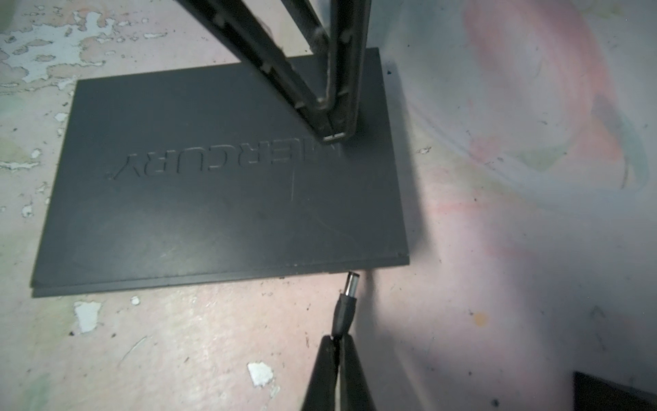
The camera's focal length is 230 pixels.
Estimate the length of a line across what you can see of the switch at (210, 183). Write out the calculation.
Physical size ~ 11.1 cm
Endpoints: (199, 67), (221, 281)
Apparent size = sqrt((221 - 199)**2 + (281 - 67)**2) = 215 px
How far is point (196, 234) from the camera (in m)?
0.104
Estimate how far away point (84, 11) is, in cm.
16.7
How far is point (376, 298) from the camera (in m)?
0.115
